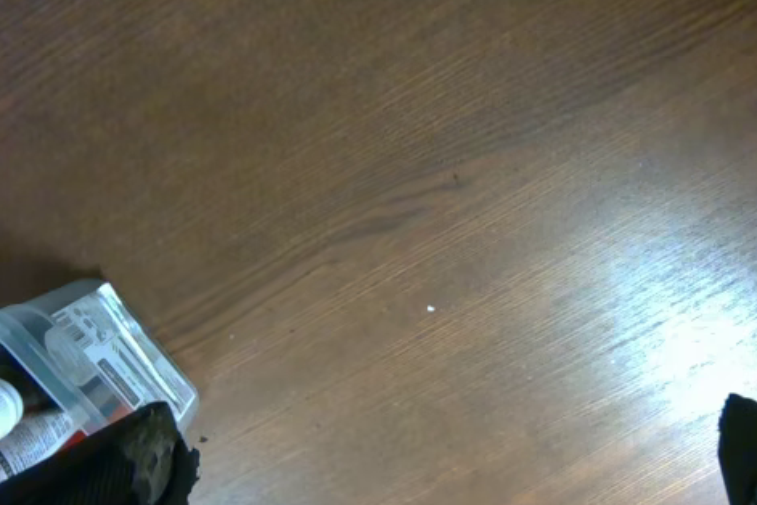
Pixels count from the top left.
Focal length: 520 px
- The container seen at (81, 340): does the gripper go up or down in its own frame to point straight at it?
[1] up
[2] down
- 2
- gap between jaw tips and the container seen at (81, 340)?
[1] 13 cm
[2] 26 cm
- 2
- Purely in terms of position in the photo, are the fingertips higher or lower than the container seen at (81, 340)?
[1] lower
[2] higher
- 1
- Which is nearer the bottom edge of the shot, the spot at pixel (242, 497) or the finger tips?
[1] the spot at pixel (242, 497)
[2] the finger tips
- 1
